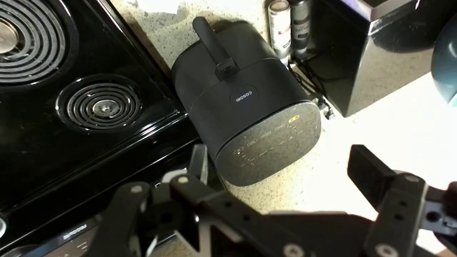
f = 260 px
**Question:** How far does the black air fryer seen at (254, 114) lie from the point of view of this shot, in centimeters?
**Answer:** around 47.1cm

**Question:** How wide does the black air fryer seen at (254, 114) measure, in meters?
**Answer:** around 0.230m

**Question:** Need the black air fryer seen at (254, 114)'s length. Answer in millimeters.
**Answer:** around 392mm

